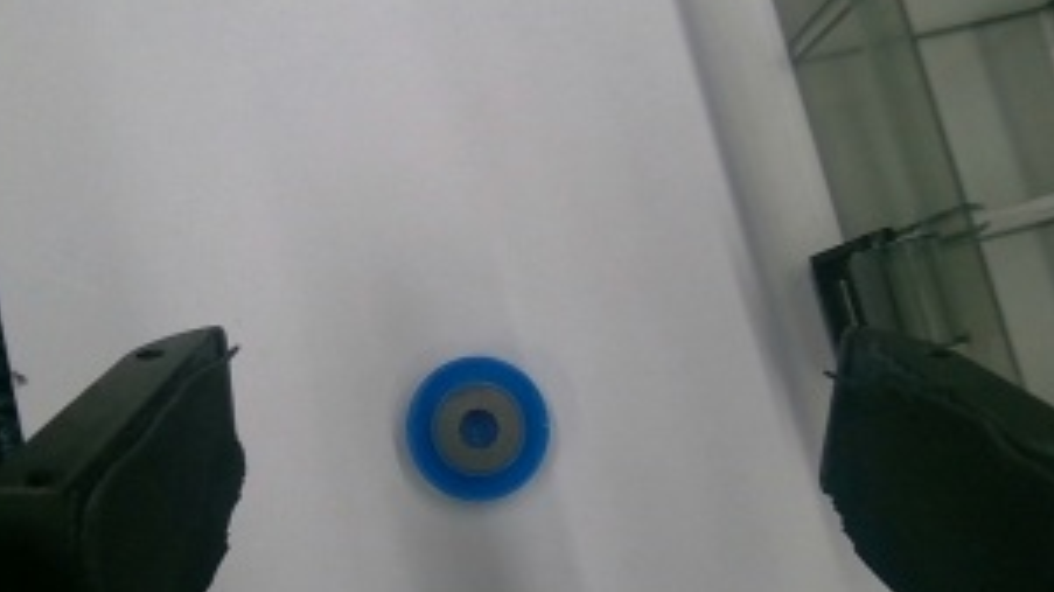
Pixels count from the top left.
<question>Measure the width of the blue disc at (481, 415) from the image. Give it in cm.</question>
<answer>Best guess: 2.9 centimeters.</answer>
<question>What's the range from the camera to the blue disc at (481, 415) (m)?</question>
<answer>It's about 0.157 meters away.</answer>
